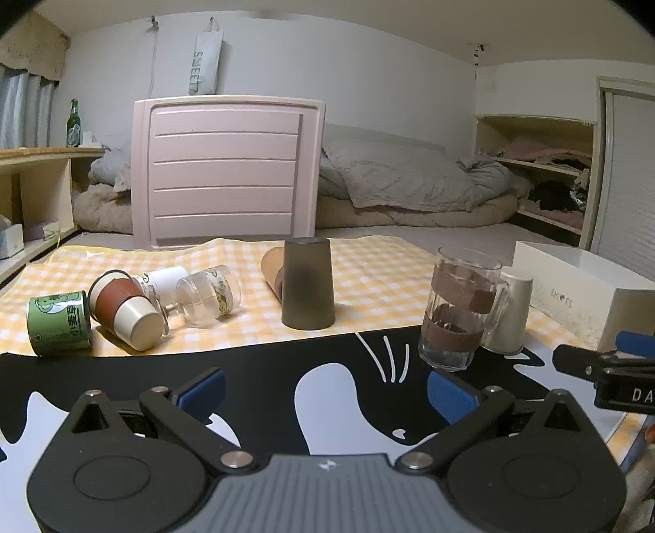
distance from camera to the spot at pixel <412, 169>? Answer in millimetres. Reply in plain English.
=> Somewhere near 1172 mm.
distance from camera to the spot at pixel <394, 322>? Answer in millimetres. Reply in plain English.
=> Somewhere near 437 mm.
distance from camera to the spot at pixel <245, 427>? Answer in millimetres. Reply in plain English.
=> Somewhere near 237 mm.
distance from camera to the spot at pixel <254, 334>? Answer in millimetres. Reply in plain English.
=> Somewhere near 384 mm.
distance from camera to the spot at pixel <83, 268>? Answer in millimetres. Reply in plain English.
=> Somewhere near 497 mm.
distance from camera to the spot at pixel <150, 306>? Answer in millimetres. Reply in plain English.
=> Somewhere near 339 mm.
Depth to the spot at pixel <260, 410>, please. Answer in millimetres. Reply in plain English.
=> 257 mm.
